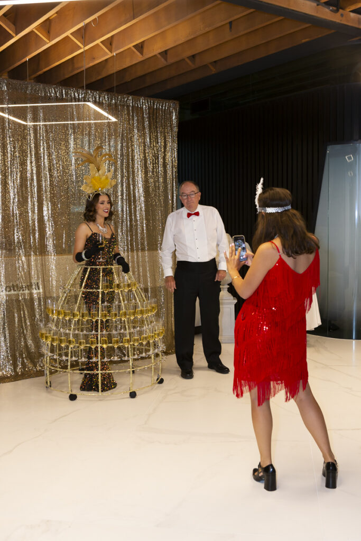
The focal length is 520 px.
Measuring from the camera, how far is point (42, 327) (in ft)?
15.2

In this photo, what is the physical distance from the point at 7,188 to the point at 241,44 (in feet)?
9.17

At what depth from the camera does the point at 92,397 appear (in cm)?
404

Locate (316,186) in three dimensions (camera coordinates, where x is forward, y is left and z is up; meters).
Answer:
(6.20, -1.63, 1.01)

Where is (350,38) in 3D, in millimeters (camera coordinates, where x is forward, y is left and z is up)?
(5277, -1726, 2363)

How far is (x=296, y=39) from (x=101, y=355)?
146 inches

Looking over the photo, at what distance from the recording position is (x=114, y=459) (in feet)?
9.64

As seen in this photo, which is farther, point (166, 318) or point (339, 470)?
point (166, 318)

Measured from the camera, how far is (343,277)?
614 centimetres

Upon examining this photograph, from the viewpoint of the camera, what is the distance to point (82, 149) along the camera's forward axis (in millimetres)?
4270

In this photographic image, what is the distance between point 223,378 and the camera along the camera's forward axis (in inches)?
177

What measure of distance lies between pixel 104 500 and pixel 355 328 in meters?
4.31

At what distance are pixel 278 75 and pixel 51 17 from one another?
299 cm

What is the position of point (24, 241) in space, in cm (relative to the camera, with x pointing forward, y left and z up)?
(452, 136, 25)

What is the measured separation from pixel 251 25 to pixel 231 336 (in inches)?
126

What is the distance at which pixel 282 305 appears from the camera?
94.4 inches

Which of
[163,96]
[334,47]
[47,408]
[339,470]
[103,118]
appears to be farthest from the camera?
[163,96]

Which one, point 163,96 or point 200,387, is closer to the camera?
point 200,387

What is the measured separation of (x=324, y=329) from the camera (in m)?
6.24

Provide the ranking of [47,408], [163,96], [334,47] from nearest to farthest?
[47,408] < [334,47] < [163,96]

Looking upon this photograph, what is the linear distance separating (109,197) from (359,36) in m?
2.92

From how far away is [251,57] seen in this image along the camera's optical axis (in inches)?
223

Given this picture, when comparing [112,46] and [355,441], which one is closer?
[355,441]
